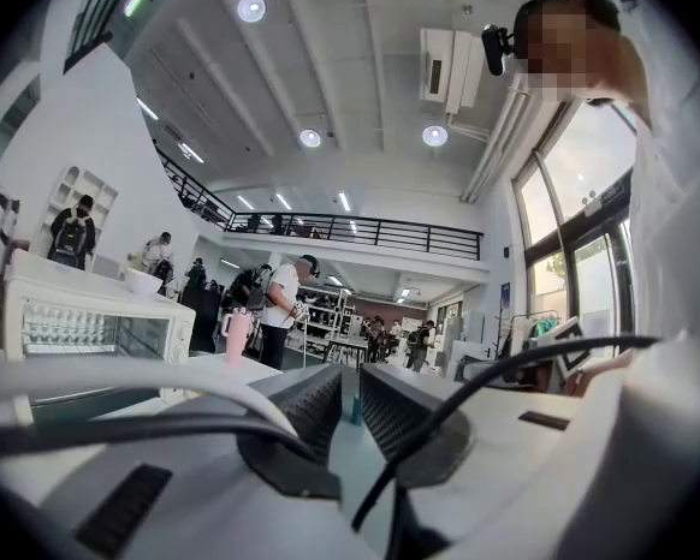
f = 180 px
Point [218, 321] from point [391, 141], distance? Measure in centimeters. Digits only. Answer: 560.8
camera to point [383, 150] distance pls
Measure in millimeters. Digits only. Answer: 4520
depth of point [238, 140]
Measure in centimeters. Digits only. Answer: 416.0
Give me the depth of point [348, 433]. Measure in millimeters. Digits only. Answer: 1496
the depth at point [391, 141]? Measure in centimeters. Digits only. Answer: 414.3
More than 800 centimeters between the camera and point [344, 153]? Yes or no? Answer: no
